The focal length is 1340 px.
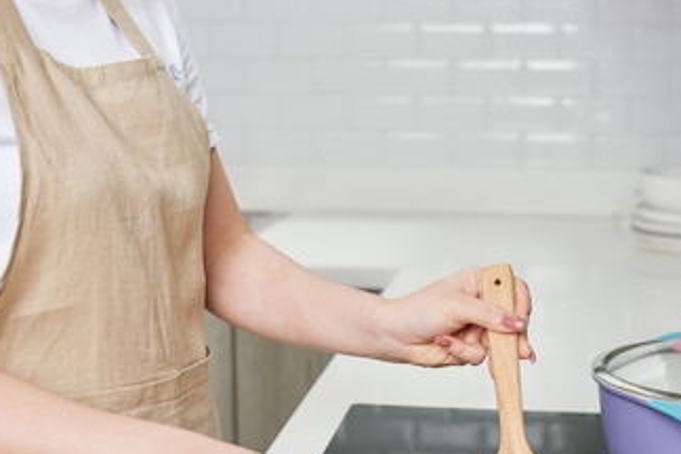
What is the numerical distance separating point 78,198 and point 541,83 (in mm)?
1810

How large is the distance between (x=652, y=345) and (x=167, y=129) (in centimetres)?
51

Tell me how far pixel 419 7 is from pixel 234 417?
939 millimetres

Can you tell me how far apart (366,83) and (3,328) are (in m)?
1.82

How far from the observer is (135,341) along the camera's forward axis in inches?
45.6

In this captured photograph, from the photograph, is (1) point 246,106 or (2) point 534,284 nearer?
(2) point 534,284

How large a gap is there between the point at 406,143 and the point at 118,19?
164cm

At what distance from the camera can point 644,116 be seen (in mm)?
2745

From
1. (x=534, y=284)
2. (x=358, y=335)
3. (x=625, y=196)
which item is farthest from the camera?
(x=625, y=196)

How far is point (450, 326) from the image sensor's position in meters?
1.20

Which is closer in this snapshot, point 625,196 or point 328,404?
point 328,404

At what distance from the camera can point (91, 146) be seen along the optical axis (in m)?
1.12

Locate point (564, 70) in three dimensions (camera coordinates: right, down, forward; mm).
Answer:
(460, -322, 2757)

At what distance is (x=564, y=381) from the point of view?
1.59 meters

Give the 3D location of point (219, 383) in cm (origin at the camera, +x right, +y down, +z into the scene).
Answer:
(-21, 28, 240)

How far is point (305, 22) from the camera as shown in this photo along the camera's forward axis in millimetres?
2837

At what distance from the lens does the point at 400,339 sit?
125 cm

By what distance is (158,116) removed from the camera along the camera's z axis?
1.20 m

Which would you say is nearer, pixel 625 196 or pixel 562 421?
pixel 562 421

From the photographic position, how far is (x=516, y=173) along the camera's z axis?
110 inches

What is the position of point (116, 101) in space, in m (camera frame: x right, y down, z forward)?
(-0.19, -0.11, 1.17)

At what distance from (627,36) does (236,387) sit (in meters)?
1.07

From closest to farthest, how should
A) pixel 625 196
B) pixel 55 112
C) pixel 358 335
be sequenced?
pixel 55 112, pixel 358 335, pixel 625 196
